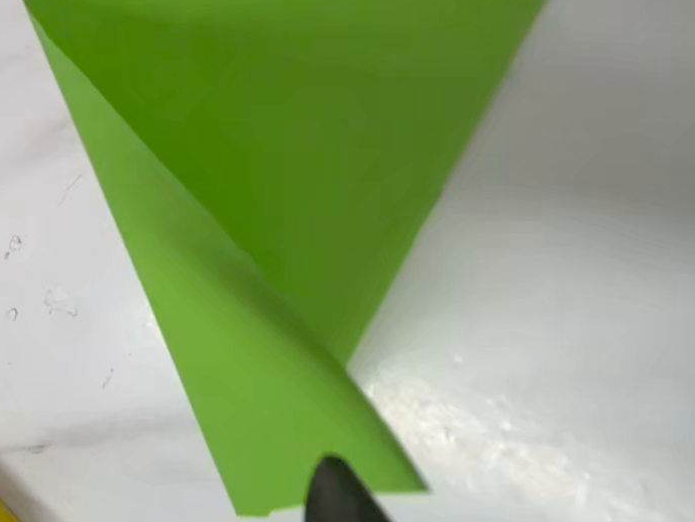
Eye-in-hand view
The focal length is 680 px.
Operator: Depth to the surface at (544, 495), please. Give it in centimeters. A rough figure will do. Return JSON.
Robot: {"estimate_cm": 18}
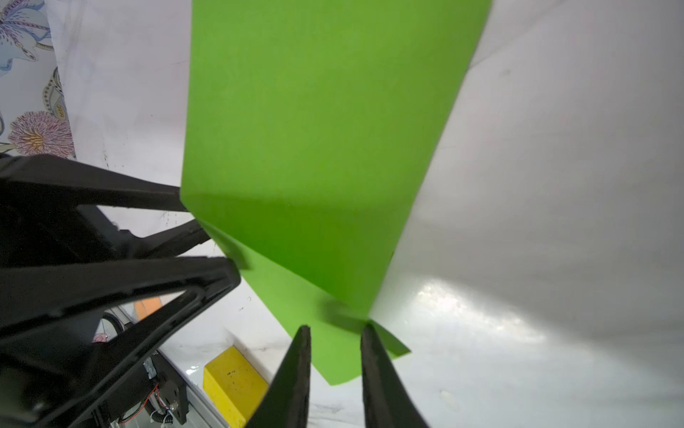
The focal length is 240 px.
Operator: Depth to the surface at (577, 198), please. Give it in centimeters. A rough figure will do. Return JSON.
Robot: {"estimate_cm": 8}
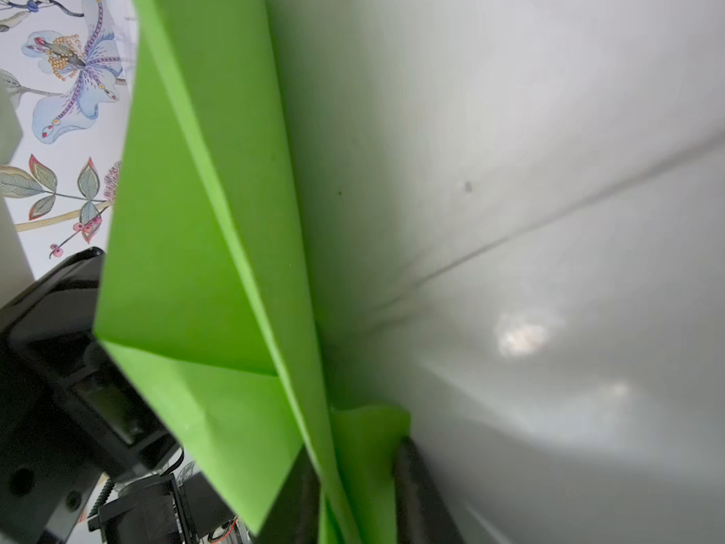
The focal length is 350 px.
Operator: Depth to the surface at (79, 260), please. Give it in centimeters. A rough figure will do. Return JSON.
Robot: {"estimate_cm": 15}
